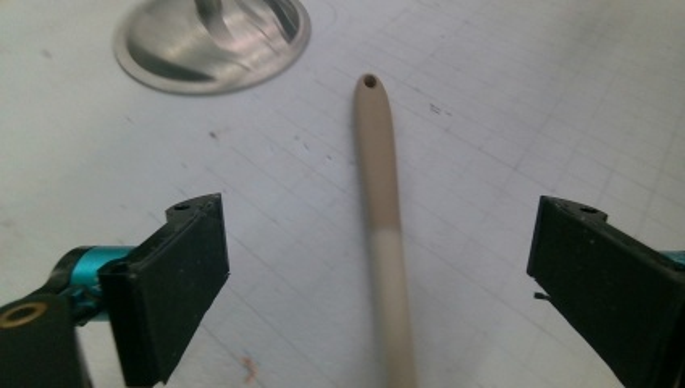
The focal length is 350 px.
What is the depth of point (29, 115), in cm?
22.5
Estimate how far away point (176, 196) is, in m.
0.197
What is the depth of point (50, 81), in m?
0.242
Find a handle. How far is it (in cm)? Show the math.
Location: (377, 152)
Endpoints: (369, 233), (401, 229)
Size in pixels = √((401 - 369)² + (233 - 229)²) = 32 px
Real size ≈ 1.7 cm
Distance from the camera = focal length · real size / size in pixels = 350 · 1.7 / 32 = 18.6 cm
